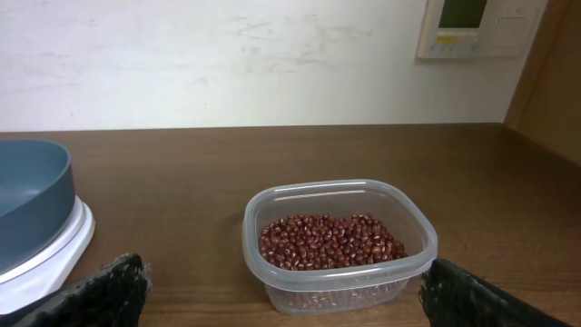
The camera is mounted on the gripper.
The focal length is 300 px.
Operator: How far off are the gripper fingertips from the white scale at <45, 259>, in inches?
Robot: 11.4 inches.
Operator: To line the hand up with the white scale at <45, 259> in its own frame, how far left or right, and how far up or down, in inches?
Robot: 8.9 inches left / 4.8 inches down.
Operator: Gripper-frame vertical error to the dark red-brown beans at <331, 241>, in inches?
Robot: 4.5 inches down.
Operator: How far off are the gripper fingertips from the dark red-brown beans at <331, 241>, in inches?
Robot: 7.7 inches.
